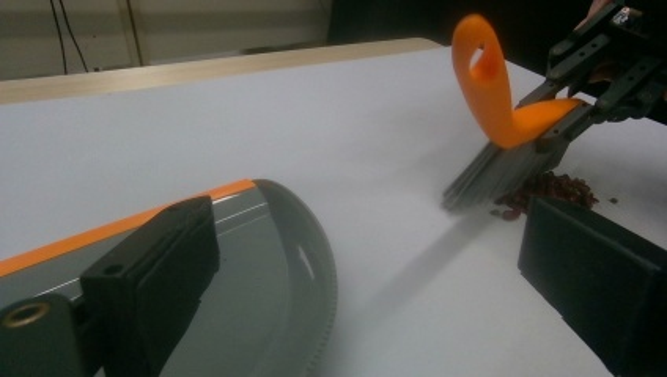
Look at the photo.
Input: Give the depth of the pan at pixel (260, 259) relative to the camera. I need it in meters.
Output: It's 0.203 meters away.
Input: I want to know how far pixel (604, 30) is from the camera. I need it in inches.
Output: Depth: 9.6 inches.
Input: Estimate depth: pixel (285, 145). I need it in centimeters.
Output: Its depth is about 29.9 centimeters.
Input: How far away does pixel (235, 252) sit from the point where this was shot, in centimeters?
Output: Somewhere near 20.3 centimeters.
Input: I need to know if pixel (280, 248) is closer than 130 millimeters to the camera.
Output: No
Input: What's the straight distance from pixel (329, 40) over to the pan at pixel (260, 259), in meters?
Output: About 1.686 meters, straight-line.
